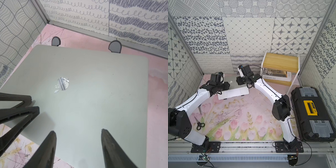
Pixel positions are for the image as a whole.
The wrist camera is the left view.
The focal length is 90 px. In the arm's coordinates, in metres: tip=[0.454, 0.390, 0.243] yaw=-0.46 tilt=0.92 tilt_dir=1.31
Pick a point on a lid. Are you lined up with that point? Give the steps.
Lid: at (89, 87)
Spot straight below the gripper: (87, 133)
Offset right in the picture: about 0.006 m
Offset up in the picture: about 0.074 m
Picture right, in the arm's axes = (cos(yaw), sin(yaw)) = (cos(-0.46), sin(-0.46)) = (0.896, -0.444)
Picture up, in the arm's axes = (-sin(yaw), cos(yaw)) = (0.444, 0.896)
Move = offset right * picture right + offset up * picture up = 0.006 * (0.896, -0.444) + 0.074 * (0.444, 0.896) = (0.038, 0.064) m
Goal = tip + move = (0.454, 0.390) + (0.038, 0.064) = (0.492, 0.454) m
Distance to move = sqrt(0.038^2 + 0.064^2) = 0.074 m
Lined up (within 0.02 m)? 0.074 >= 0.02, so no
